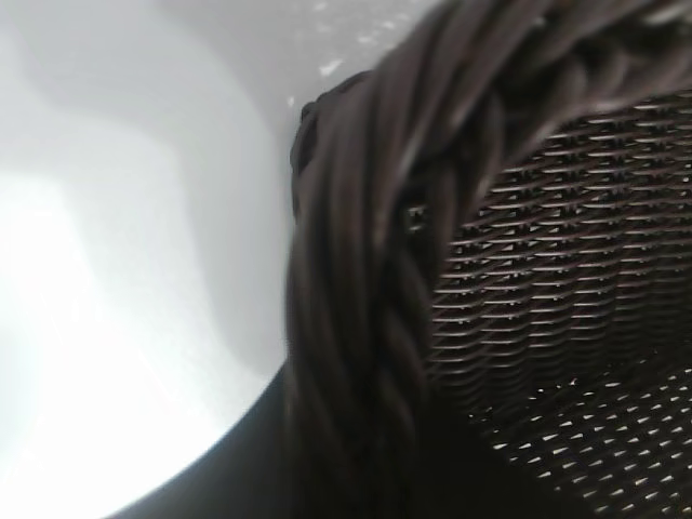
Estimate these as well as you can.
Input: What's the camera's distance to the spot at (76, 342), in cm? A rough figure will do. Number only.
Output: 16
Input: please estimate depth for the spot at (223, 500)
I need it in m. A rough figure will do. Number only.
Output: 0.06
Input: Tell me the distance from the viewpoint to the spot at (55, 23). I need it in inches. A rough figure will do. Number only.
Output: 5
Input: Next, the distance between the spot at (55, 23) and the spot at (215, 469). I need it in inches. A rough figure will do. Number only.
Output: 5
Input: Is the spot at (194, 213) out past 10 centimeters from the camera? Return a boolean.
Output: true
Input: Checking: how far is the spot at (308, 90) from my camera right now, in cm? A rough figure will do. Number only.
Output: 17
